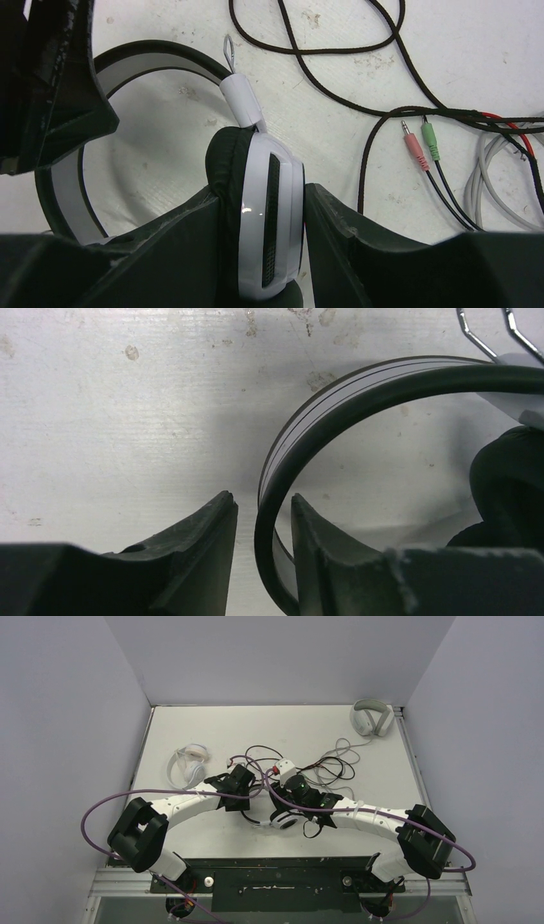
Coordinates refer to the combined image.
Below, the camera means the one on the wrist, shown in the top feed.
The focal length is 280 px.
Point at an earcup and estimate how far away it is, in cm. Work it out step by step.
Position in the image: (272, 205)
Edges: (220, 216), (302, 209)
Apparent size = sqrt((302 - 220)^2 + (216 - 209)^2) = 82 px
Actual size ≈ 4.0 cm
Distance from the camera = focal length * actual size / apparent size = 280 * 4.0 / 82 = 13.7 cm
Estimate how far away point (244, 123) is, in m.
0.16
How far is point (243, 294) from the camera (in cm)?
12.6
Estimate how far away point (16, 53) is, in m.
0.11
